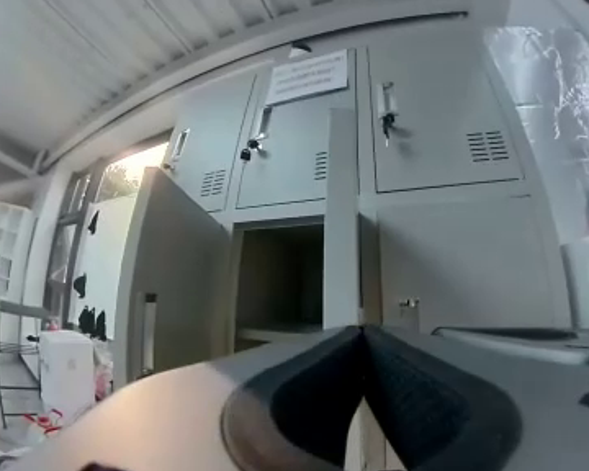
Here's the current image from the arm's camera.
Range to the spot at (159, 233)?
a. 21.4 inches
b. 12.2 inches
b
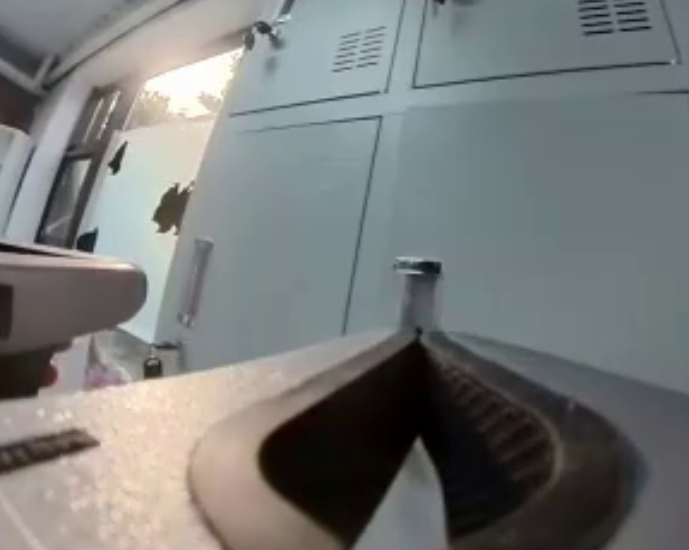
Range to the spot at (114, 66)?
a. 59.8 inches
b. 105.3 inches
b
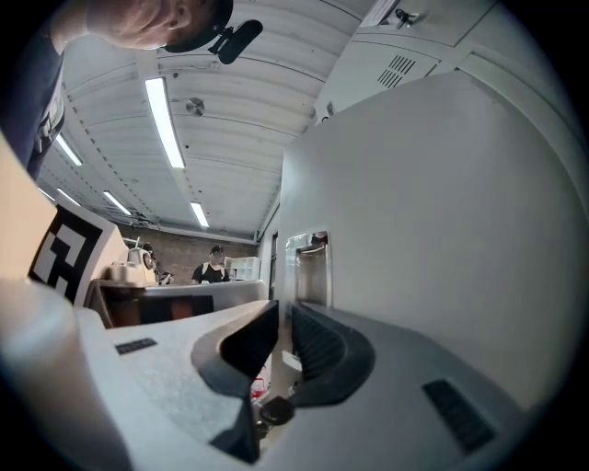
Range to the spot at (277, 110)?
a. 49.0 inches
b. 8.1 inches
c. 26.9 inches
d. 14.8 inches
a
